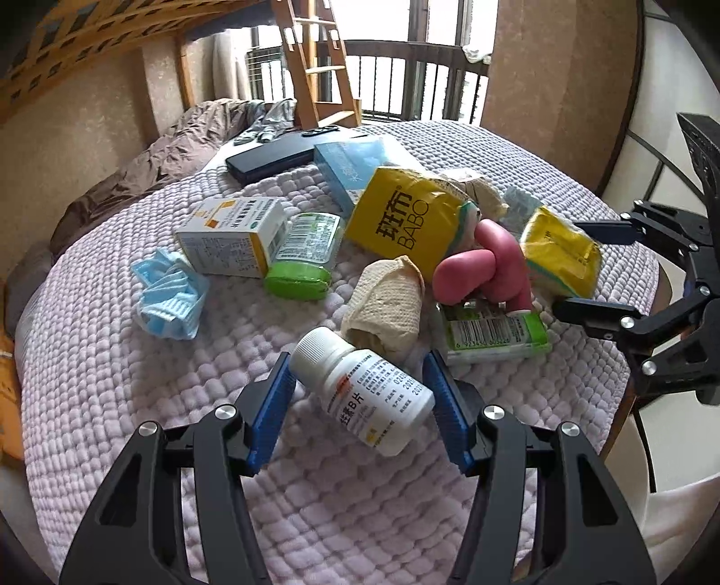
[INFO] range delta the white medicine box @ (234, 236) minus the white pill bottle @ (360, 389): 5.0 centimeters
[INFO] z offset the dark flat case @ (270, 158) from the pack @ (562, 252): 11.7 centimeters
[INFO] viewer distance to the pink knotted tube @ (486, 270): 10.6 centimeters
[INFO] sensor-to-yellow BABO pouch @ (405, 221) distance: 15.3 centimeters
